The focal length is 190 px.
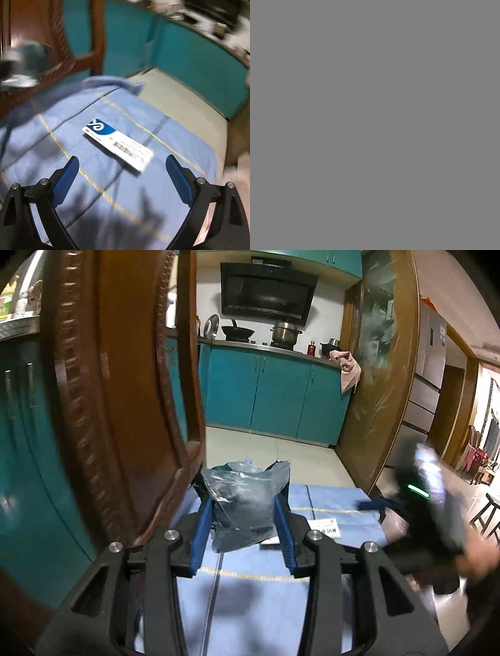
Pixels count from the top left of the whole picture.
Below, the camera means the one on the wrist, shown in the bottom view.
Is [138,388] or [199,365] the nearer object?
[138,388]

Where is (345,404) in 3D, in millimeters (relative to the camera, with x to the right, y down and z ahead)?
(919, -415, 1492)

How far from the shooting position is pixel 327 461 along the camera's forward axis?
1489mm

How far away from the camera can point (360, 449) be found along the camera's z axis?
1245 mm

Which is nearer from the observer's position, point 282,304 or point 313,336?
point 282,304

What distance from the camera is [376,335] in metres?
1.03

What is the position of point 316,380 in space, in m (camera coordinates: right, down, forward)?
(0.619, -0.589, 1.440)

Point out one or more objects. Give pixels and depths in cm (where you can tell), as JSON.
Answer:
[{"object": "brown wooden chair", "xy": [119, 390], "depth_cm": 13.3}, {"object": "crumpled clear plastic bag", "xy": [240, 503]}, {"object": "wooden-framed glass door", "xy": [381, 375]}, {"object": "blue cloth", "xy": [256, 603], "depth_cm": 18.8}]

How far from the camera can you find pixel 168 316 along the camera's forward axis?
0.76m

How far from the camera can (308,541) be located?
2.77 inches

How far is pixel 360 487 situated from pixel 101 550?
1.42 m

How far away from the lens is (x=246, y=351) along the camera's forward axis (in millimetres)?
1403

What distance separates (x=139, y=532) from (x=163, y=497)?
0.06 metres

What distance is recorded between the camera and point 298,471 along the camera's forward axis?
1295 millimetres

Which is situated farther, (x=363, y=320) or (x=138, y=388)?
(x=363, y=320)

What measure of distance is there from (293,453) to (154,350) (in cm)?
145.5

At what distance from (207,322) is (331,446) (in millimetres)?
1709

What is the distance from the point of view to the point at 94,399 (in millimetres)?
103
